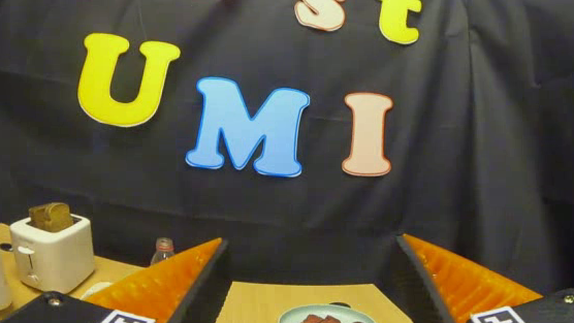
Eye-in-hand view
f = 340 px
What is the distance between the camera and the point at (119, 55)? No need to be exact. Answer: roughly 91 centimeters
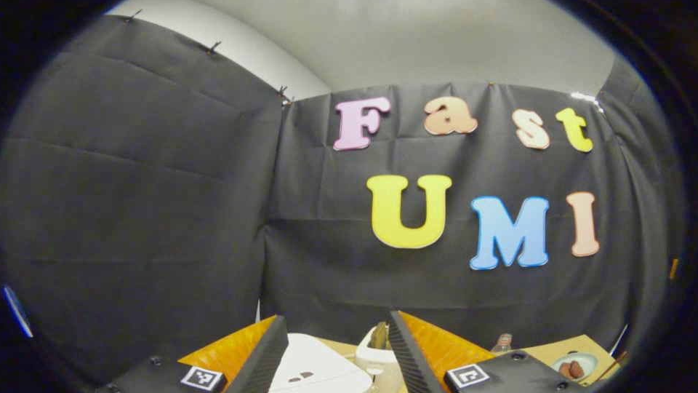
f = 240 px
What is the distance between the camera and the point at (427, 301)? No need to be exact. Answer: roughly 71 centimeters
